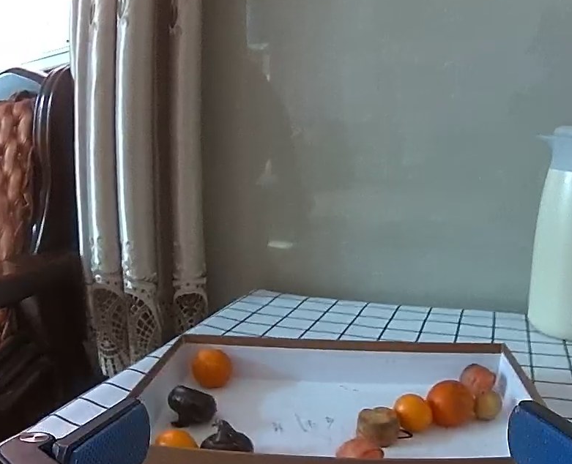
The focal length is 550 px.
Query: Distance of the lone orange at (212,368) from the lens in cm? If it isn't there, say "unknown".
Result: The lone orange at (212,368) sits about 52.6 cm away.
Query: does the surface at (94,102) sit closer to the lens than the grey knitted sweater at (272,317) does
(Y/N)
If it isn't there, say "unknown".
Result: unknown
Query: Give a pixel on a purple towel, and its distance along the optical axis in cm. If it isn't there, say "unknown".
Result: unknown
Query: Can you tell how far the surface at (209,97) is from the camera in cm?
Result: That's 91.8 cm.
